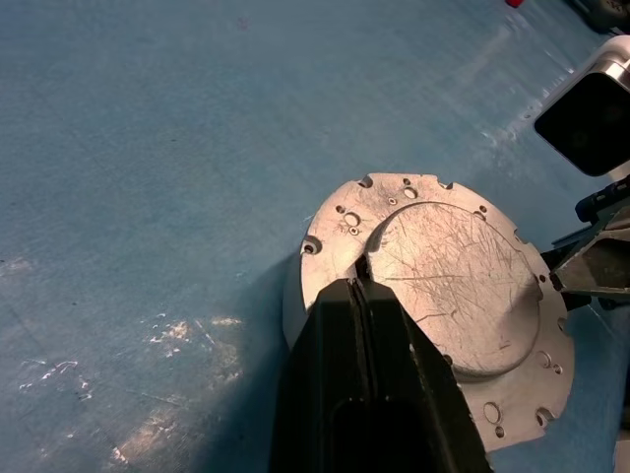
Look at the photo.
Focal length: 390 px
| measured depth of the lid at (448,295) (m) | 0.112 |
| extra depth of the spot at pixel (533,35) over the spot at pixel (31,73) (m) | 0.301 |
| the lid at (448,295)–the spot at pixel (517,384) distance (m) | 0.031 |
